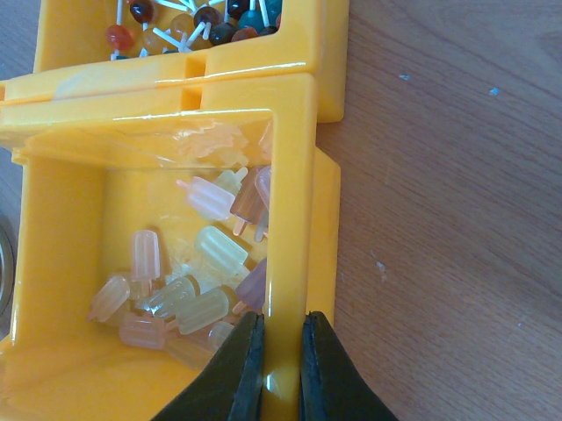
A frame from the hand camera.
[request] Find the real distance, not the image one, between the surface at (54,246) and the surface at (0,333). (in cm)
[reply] I'd say 12.0 centimeters.
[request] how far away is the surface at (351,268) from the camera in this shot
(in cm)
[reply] Approximately 15.3 centimeters.
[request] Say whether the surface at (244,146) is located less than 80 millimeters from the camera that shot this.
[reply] No
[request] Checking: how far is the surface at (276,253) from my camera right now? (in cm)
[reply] Estimated at 8.1 centimeters.
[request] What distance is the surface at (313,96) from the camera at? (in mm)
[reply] The depth is 81 millimeters.
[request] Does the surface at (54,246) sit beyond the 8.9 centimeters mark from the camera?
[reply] Yes
